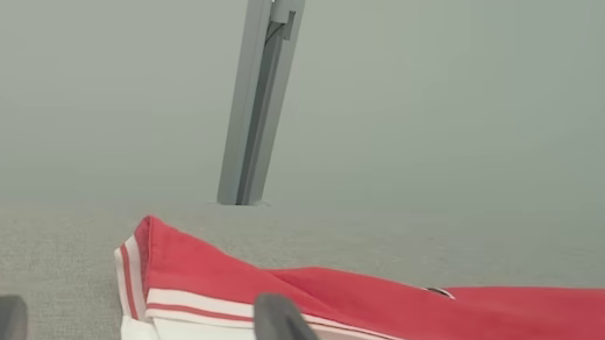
> How much distance separates the camera from pixel 396,262? Answer in a sentence.
Pixel 396,262 sits 435 mm from the camera.
> Compute the depth of pixel 263,33 in camera coordinates. Answer in a sentence.
By my estimate, pixel 263,33 is 766 mm from the camera.
> Say the depth of pixel 197,83. Answer in a sentence.
From the lens, pixel 197,83 is about 754 mm away.
> From the camera, how far is pixel 326,292? Answer in a sentence.
From where the picture was taken, pixel 326,292 is about 315 mm away.
> Please estimate how far pixel 554,130 lies from pixel 197,83. Answer in a sentence.
Pixel 554,130 and pixel 197,83 are 529 mm apart.
> Guess how far pixel 237,148 is from the lens. Answer in a sentence.
Seen from the camera, pixel 237,148 lies at a depth of 807 mm.
> From the camera's point of view, which is nearer: pixel 554,130 or pixel 52,192? Answer in a sentence.
Weighing pixel 554,130 against pixel 52,192 for camera distance, the nearer is pixel 52,192.
